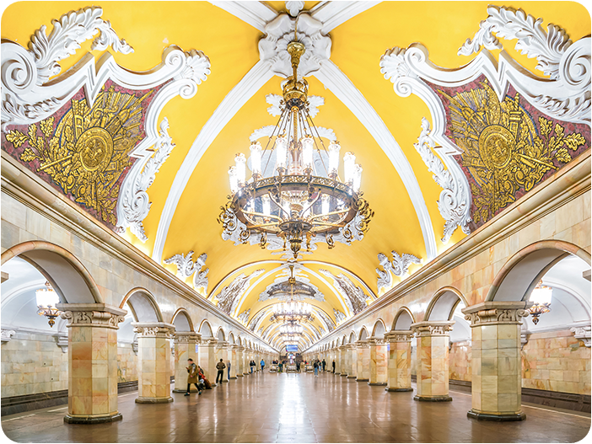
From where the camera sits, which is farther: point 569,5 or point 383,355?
point 383,355

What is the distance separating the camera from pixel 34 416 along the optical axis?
1043 cm

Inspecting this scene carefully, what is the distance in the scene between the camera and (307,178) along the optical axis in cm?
678

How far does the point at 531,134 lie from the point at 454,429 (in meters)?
4.93

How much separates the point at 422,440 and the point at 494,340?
2.55 metres

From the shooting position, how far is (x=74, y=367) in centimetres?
854

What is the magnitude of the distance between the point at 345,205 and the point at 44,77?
451 cm

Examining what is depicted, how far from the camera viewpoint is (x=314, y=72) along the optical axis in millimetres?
8469

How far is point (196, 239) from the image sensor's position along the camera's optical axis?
13.9 meters

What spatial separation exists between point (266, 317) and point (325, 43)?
34.1 metres

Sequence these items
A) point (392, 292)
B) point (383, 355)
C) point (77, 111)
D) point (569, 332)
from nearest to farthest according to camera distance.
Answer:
1. point (77, 111)
2. point (569, 332)
3. point (392, 292)
4. point (383, 355)

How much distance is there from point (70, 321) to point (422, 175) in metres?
7.58

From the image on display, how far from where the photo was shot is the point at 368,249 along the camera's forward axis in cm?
1616

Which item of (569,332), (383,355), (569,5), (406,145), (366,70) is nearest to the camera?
(569,5)

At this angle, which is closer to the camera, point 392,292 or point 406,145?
point 406,145

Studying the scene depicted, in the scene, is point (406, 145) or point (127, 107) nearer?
point (127, 107)

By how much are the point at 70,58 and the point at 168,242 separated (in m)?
6.83

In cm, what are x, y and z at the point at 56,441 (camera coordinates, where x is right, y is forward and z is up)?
(-351, 704, -322)

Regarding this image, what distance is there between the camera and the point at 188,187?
1120 cm

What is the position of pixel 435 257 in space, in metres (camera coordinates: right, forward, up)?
(3.37, 11.62, -0.86)

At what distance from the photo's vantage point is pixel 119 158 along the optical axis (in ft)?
27.7

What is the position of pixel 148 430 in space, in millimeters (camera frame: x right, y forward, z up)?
(-2488, 8125, -3522)

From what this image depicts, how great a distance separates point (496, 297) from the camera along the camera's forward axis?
28.5 feet
